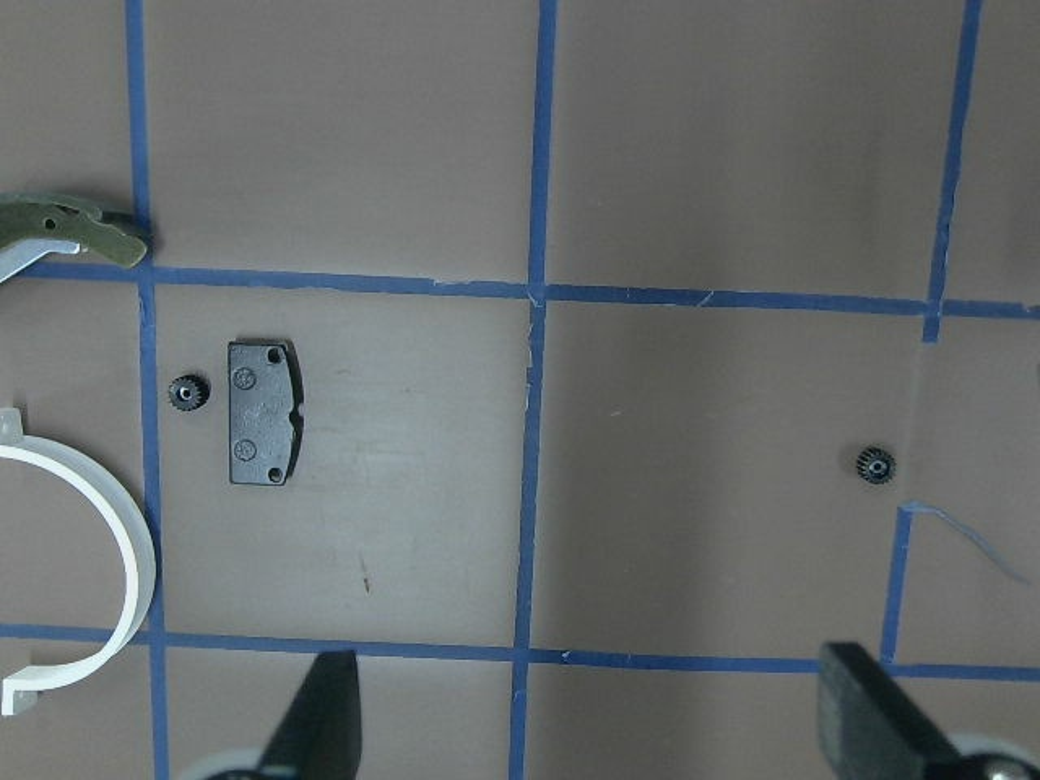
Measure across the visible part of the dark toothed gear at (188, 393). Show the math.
Real size: about 2.3 cm
Edge pixels: (168, 393), (208, 393)
Apparent size = 208 - 168 = 40 px
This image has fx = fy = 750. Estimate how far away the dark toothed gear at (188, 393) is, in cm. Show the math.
Distance = focal length * real size / apparent size = 750 * 2.3 / 40 = 43.1 cm
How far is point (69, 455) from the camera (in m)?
0.468
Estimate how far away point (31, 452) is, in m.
0.455
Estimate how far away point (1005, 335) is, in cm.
46.2
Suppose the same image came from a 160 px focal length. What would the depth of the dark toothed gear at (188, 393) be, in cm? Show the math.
Distance = focal length * real size / apparent size = 160 * 2.3 / 40 = 9.2 cm
